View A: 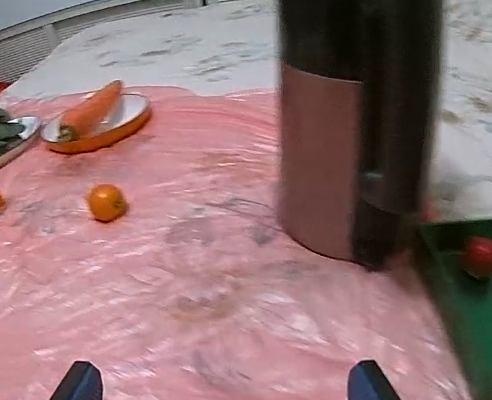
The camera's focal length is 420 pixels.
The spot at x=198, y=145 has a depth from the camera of 498 millimetres.
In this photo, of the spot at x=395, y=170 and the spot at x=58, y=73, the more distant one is the spot at x=58, y=73.
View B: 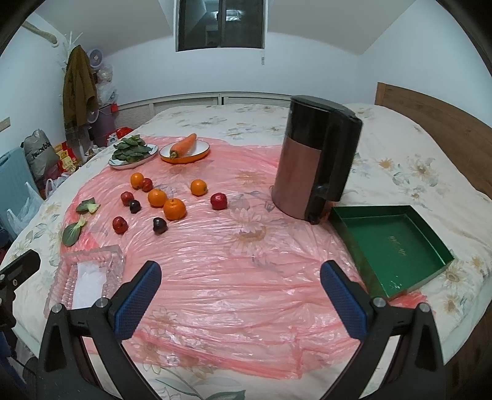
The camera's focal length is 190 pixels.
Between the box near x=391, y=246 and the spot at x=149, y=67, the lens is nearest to the box near x=391, y=246.
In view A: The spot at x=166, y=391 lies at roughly 228 millimetres from the camera.
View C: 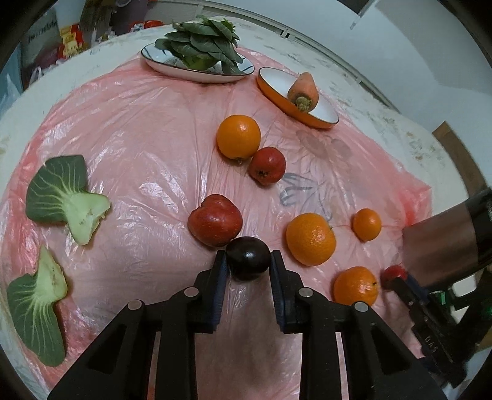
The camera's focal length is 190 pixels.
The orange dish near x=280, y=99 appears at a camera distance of 242 millimetres.
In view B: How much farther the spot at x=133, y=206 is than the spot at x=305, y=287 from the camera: 129 millimetres.
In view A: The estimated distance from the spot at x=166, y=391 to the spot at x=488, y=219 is 285 millimetres.
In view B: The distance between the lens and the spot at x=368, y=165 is 595 millimetres.
